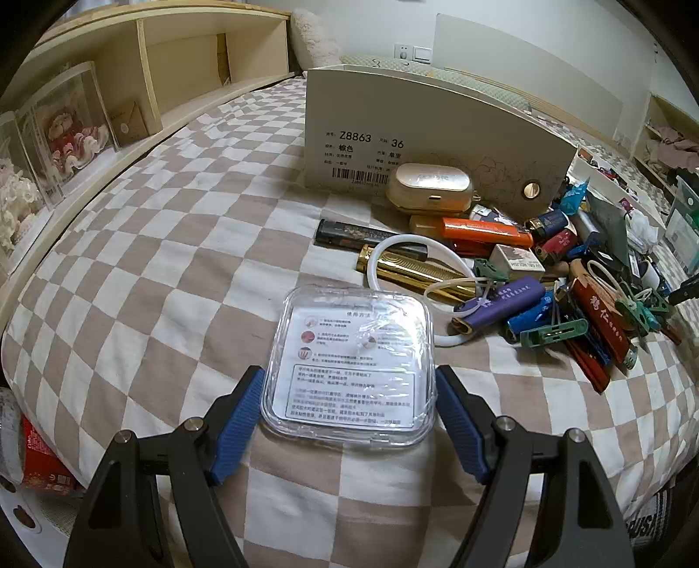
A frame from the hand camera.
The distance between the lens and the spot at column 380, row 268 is 168 millimetres.
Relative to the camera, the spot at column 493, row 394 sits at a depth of 120 millimetres.
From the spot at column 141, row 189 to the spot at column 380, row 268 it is 293 millimetres.
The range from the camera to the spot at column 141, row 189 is 228 millimetres.
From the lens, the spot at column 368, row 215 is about 214 millimetres away.
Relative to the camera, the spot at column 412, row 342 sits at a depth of 121 millimetres.
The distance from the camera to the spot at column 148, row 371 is 112 millimetres.
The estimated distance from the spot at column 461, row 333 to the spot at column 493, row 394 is 40 millimetres.
